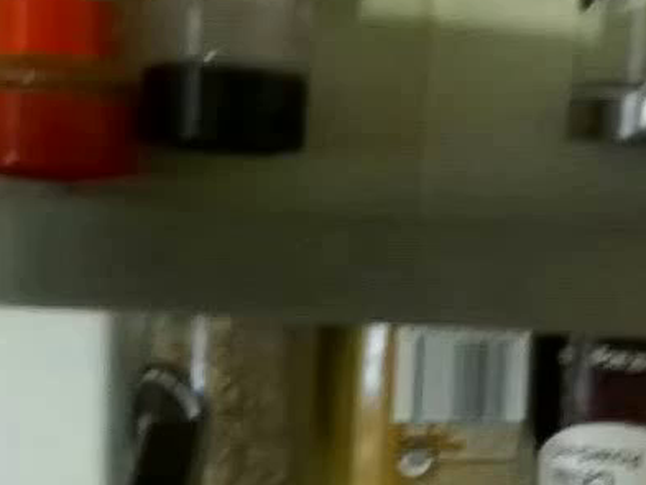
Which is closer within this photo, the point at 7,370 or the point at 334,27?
the point at 7,370

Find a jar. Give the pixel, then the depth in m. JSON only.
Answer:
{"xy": [610, 479], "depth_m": 0.293}

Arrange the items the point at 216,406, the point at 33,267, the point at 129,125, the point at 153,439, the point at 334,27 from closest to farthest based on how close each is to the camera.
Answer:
the point at 153,439
the point at 33,267
the point at 216,406
the point at 129,125
the point at 334,27

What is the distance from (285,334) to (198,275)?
0.029m

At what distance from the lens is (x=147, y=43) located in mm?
299

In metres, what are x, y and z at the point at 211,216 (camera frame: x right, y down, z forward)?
(-0.024, -0.005, 0.256)

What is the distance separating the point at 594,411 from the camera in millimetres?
294

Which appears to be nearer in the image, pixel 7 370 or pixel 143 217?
pixel 143 217

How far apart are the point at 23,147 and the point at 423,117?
12.4cm

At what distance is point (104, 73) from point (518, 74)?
12.9cm

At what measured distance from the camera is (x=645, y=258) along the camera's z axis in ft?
0.911

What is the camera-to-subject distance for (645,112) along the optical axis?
1.086 ft

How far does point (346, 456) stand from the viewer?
0.946 feet

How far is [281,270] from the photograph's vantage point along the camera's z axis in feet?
0.853

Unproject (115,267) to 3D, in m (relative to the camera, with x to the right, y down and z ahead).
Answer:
(-0.044, 0.005, 0.253)

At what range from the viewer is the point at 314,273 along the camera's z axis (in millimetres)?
262

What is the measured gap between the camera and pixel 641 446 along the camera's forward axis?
0.960ft

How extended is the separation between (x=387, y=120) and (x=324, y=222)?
0.098 meters
